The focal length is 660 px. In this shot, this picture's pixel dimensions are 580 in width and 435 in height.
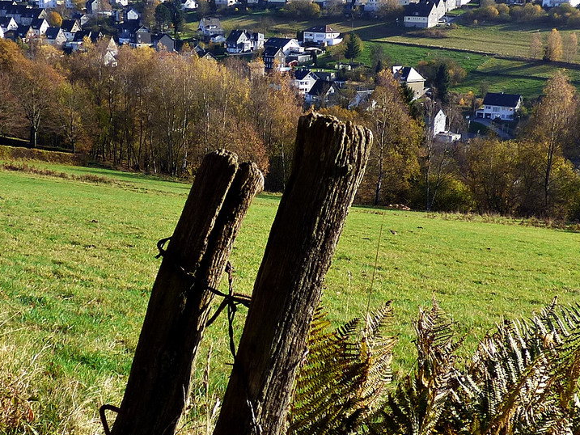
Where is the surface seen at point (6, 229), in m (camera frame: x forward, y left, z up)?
(18.47, 8.01, -0.37)

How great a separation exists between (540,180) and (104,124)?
40011mm

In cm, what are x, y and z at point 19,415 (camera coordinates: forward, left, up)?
(436, 185, -136)

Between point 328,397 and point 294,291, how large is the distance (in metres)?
0.59

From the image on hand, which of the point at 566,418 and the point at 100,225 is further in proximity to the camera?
the point at 100,225

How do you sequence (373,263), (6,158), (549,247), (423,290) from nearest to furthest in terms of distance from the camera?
(423,290) < (373,263) < (549,247) < (6,158)

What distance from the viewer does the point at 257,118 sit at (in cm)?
5761

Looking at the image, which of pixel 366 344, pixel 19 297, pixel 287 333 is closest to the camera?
pixel 287 333

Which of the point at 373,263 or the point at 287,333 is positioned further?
the point at 373,263

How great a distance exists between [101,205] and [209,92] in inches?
1240

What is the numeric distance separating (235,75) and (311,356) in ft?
226

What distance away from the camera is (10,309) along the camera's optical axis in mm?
8966

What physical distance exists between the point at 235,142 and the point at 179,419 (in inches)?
1694

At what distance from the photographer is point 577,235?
3665 centimetres

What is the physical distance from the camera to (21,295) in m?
10.3

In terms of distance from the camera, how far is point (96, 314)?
32.5ft

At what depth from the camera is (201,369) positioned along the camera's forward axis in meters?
6.91

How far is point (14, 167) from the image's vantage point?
152 feet

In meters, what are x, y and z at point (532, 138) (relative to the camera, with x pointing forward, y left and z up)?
(58.34, -20.61, 6.50)

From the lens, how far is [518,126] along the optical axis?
7159 cm

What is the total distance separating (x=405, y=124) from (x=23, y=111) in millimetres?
36960

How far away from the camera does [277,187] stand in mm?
52924

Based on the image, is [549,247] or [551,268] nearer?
[551,268]
